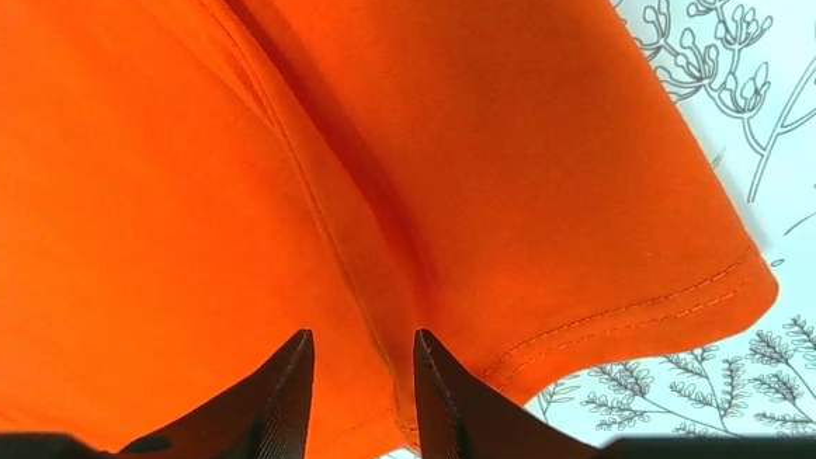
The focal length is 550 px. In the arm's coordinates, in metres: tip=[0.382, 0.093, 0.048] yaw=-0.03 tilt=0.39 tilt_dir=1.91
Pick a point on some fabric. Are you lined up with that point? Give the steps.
Fabric: at (205, 142)
Where the gripper would land: (375, 291)
Error right in the picture: about -0.051 m
Error up in the picture: about 0.043 m
Picture right, in the arm's axes = (cos(yaw), sin(yaw)) = (cos(-0.03), sin(-0.03)) = (1.000, -0.030)
Picture up, in the arm's axes = (-sin(yaw), cos(yaw)) = (0.030, 1.000)
Move = error right * picture right + error up * picture up = -0.051 * (1.000, -0.030) + 0.043 * (0.030, 1.000) = (-0.050, 0.045) m
New position = tip + move = (0.382, 0.093) + (-0.050, 0.045) = (0.332, 0.138) m
Distance to move = sqrt((-0.050)^2 + 0.045^2) = 0.067 m
Lined up (within 0.02 m)? 0.067 >= 0.02, so no
